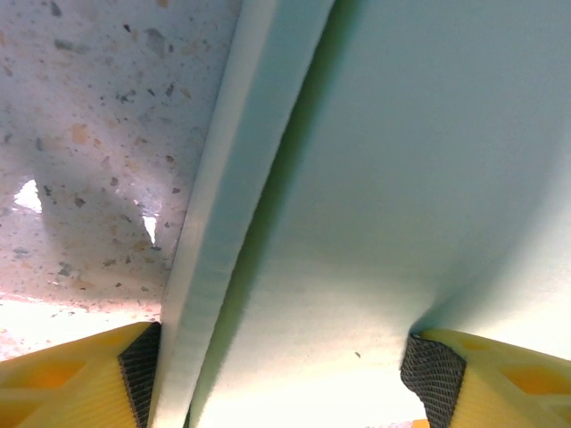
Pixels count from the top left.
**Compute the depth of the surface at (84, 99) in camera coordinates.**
From where the picture was taken, the surface at (84, 99) is about 7.0 cm away.

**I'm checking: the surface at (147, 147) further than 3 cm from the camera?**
yes

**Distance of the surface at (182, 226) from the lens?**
Measured from the camera, the surface at (182, 226) is 9.1 cm away.

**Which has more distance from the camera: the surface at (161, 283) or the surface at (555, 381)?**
Ranking the surface at (555, 381) and the surface at (161, 283) by depth, the farther comes out as the surface at (161, 283).

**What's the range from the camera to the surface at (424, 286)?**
Seen from the camera, the surface at (424, 286) lies at a depth of 10.5 cm.

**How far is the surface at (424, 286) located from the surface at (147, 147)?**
Measured in 3D, the distance from the surface at (424, 286) to the surface at (147, 147) is 8.6 cm.

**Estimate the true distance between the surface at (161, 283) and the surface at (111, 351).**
The estimated distance from the surface at (111, 351) to the surface at (161, 283) is 3.0 cm.

